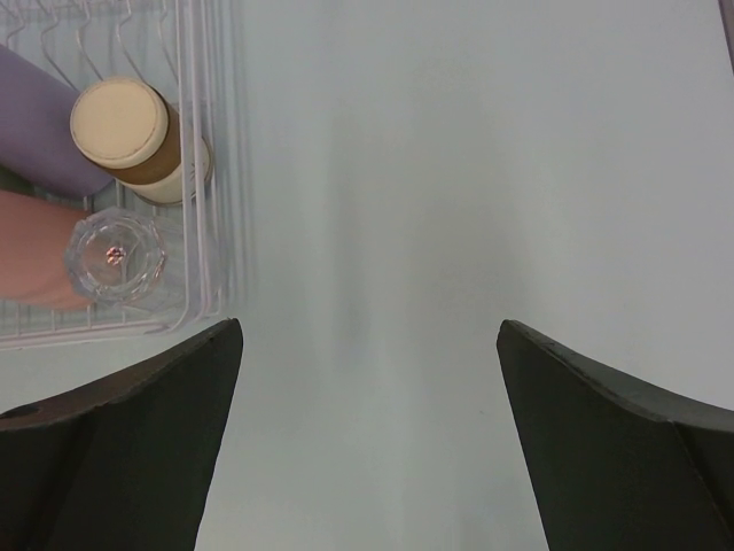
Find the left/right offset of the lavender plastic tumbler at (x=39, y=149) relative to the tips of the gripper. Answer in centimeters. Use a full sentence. In the left-right direction, the lavender plastic tumbler at (x=39, y=149) is displaced from the claw by 24 cm left.
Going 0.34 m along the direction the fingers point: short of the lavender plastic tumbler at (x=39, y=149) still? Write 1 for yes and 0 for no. 0
